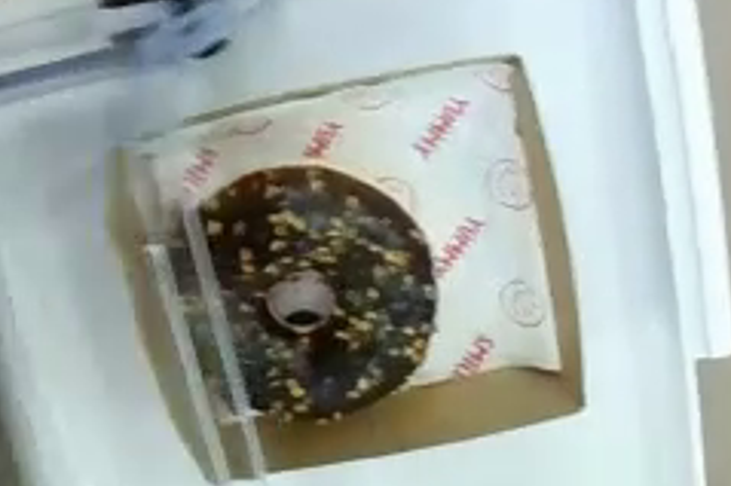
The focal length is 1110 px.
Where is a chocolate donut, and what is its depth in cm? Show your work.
Pixel: (325, 279)
Opposite edges: (297, 167), (360, 406)
Apparent size = √((360 - 297)² + (406 - 167)²) = 247 px
Actual size ≈ 8.7 cm
Depth = focal length · actual size / apparent size = 1110 · 8.7 / 247 = 39.1 cm
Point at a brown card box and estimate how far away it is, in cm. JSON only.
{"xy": [497, 401], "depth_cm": 39.2}
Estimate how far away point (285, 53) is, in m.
0.36
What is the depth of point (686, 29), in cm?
34.1
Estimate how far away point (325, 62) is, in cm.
36.2
